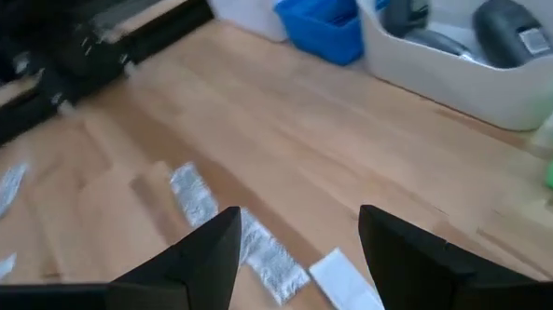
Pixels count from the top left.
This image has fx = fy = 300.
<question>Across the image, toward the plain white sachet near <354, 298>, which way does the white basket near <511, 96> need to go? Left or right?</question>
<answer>left</answer>
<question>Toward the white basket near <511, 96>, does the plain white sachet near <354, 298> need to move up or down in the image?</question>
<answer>up</answer>
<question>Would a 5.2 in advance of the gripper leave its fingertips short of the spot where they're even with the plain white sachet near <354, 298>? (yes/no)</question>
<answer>no</answer>
